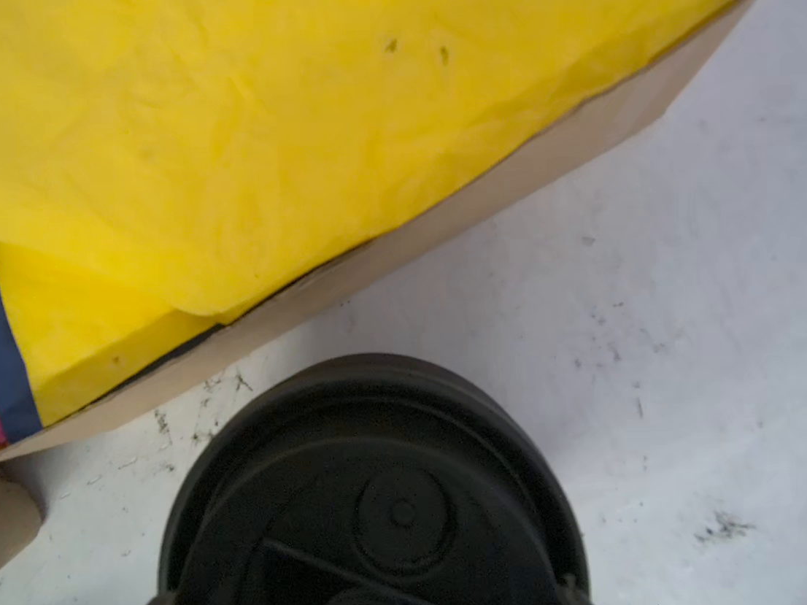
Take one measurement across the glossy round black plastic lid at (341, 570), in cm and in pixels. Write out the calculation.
Actual size ~ 8.3 cm
Edge pixels: (161, 570), (584, 570)
Apparent size = 584 - 161 = 423 px
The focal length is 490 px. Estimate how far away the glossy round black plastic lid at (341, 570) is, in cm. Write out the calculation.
Distance = focal length * actual size / apparent size = 490 * 8.3 / 423 = 9.6 cm
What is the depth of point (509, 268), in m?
0.147
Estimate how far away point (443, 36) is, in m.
0.113
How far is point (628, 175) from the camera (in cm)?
13.9
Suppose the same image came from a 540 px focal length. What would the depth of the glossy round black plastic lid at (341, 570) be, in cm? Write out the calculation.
Distance = focal length * actual size / apparent size = 540 * 8.3 / 423 = 10.6 cm
